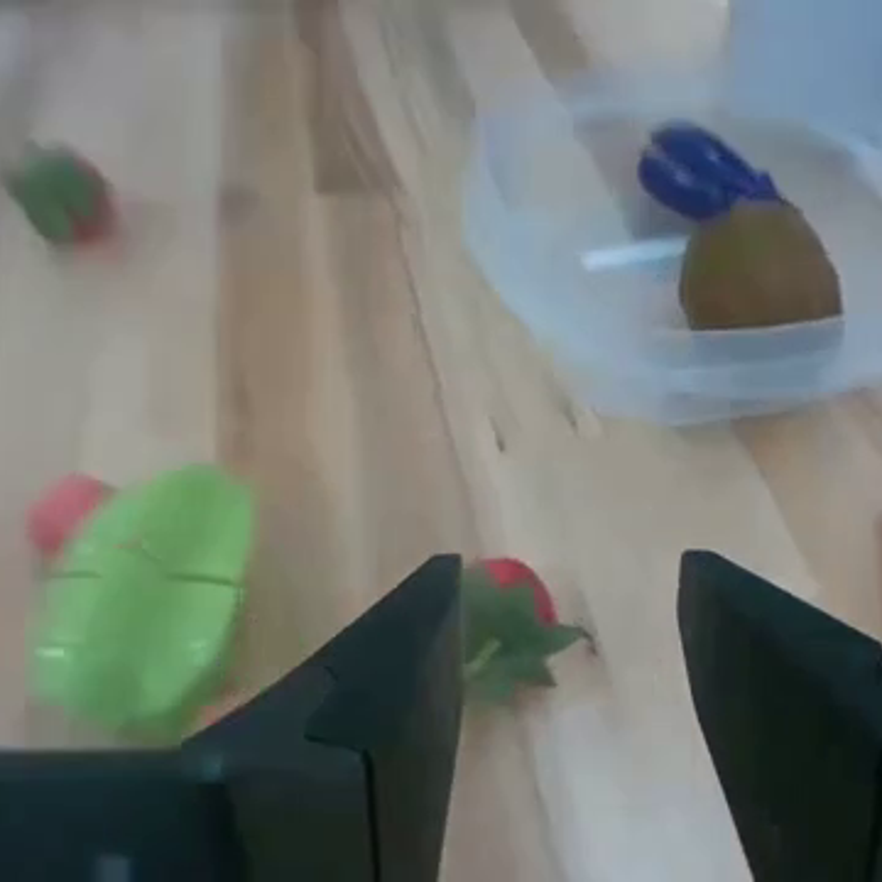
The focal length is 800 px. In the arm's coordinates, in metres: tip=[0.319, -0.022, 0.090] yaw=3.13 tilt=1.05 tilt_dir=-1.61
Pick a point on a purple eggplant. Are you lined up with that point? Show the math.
Purple eggplant: at (699, 180)
Spot straight below the gripper: (514, 807)
Error right in the picture ≈ 0.074 m
Error up in the picture ≈ 0.232 m
Picture right, in the arm's axes = (cos(yaw), sin(yaw)) = (cos(3.13), sin(3.13)) = (-1.000, 0.012)
Picture up, in the arm's axes = (-sin(yaw), cos(yaw)) = (-0.012, -1.000)
Move = error right × picture right + error up × picture up = 0.074 × (-1.000, 0.012) + 0.232 × (-0.012, -1.000) = (-0.077, -0.231) m
Goal = tip + move = (0.319, -0.022) + (-0.077, -0.231) = (0.242, -0.253) m
Distance to move = √((-0.077)² + (-0.231)²) = 0.243 m
Lined up (within 0.02 m)? 0.243 ≥ 0.02, so no
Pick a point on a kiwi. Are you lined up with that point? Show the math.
Kiwi: at (758, 278)
Spot straight below the gripper: (514, 807)
Error right in the picture ≈ 0.074 m
Error up in the picture ≈ 0.146 m
Picture right, in the arm's axes = (cos(yaw), sin(yaw)) = (cos(3.13), sin(3.13)) = (-1.000, 0.012)
Picture up, in the arm's axes = (-sin(yaw), cos(yaw)) = (-0.012, -1.000)
Move = error right × picture right + error up × picture up = 0.074 × (-1.000, 0.012) + 0.146 × (-0.012, -1.000) = (-0.076, -0.145) m
Goal = tip + move = (0.319, -0.022) + (-0.076, -0.145) = (0.243, -0.167) m
Distance to move = √((-0.076)² + (-0.145)²) = 0.164 m
Lined up (within 0.02 m)? 0.164 ≥ 0.02, so no
